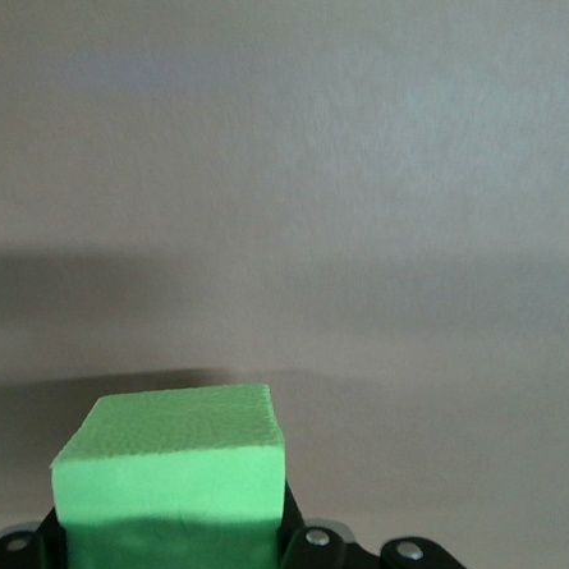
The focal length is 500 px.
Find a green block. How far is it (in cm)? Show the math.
Position in the image: (169, 478)
Endpoints: (54, 499), (283, 499)
Size in pixels = 283 − 54 = 229 px
True size ≈ 5.4 cm
Distance = focal length × true size ÷ size in pixels = 500 × 5.4 ÷ 229 = 11.8 cm
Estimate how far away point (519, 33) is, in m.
0.185
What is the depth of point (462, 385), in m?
0.215
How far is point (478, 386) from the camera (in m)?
0.215
